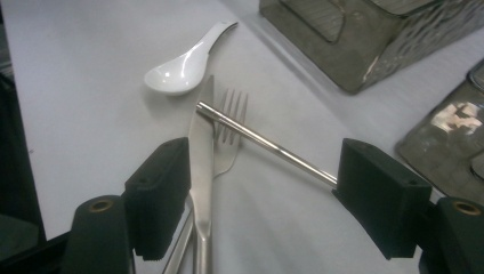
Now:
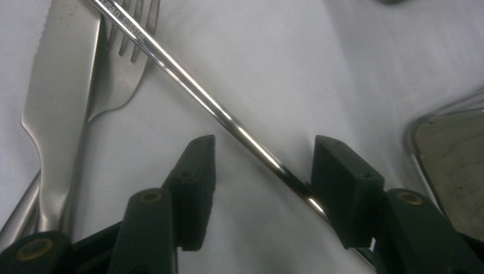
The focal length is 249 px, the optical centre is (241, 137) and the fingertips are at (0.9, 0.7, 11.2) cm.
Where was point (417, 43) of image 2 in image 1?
[376, 109]
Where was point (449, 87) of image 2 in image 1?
[404, 126]
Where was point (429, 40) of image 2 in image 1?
[381, 106]
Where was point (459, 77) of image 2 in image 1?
[406, 120]
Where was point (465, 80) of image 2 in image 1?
[410, 121]
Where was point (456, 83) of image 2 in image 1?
[406, 123]
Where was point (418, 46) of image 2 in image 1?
[377, 110]
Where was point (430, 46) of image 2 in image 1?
[383, 109]
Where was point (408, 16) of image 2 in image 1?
[364, 98]
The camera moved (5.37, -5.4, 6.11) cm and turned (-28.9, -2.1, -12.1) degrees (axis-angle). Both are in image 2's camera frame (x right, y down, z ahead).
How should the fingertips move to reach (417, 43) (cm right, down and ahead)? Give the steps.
Same point in image 1: (376, 109)
Lens distortion: small
With the camera's turn undone = (376, 109) rotated by (28.9, 2.1, 12.1) degrees = (432, 0)
Disparity in y = 0 − 43 = -43 px
Pixels from centre = 0 − 137 = -137 px
Depth = (focal length × move down − pixels from centre × move ahead) ÷ disparity = (249 × (-5.4) − (-137) × 6.11) ÷ (-43) = (-1344.6 − (-837.07)) ÷ (-43) = -507.53 ÷ (-43) = 11.8 cm
Right of the camera = (x − centre x) × depth ÷ focal length = (417 − 241) × 11.8 ÷ 249 = 8.3 cm
Down from the camera = (y − centre y) × depth ÷ focal length = (43 − 137) × 11.8 ÷ 249 = -4.5 cm
From the fingertips = (right, down, depth) − fingertips = (8.3, -4.5, 11.8) − (0.9, 0.7, 11.2) = (7.4, -5.2, 0.6) cm
Between the fingers? no
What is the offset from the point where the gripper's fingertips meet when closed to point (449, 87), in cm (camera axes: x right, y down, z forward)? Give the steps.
Same point in image 1: (404, 126)
Lens distortion: small
With the camera's turn undone = (404, 126) rotated by (28.9, 2.1, 12.1) degrees = (453, 29)
Disparity in y = 29 − 87 = -58 px
Pixels from centre = 29 − 137 = -108 px
Depth = (focal length × move down − pixels from centre × move ahead) ÷ disparity = (249 × (-5.4) − (-108) × 6.11) ÷ (-58) = (-1344.6 − (-659.88)) ÷ (-58) = -684.72 ÷ (-58) = 11.8 cm
Right of the camera = (x − centre x) × depth ÷ focal length = (449 − 241) × 11.8 ÷ 249 = 9.9 cm
Down from the camera = (y − centre y) × depth ÷ focal length = (87 − 137) × 11.8 ÷ 249 = -2.4 cm
From the fingertips = (right, down, depth) − fingertips = (9.9, -2.4, 11.8) − (0.9, 0.7, 11.2) = (9.0, -3.1, 0.6) cm
Between the fingers? no
